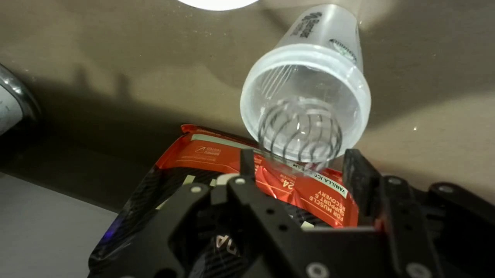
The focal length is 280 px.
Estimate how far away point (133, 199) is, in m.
0.346
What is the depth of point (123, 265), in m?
0.080
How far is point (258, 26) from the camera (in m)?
0.306
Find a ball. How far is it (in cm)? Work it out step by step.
Location: (297, 133)
Edges: (262, 113), (341, 146)
Apparent size = sqrt((341 - 262)^2 + (146 - 113)^2) = 86 px
True size ≈ 6.7 cm
Depth = focal length * true size / apparent size = 280 * 6.7 / 86 = 21.8 cm
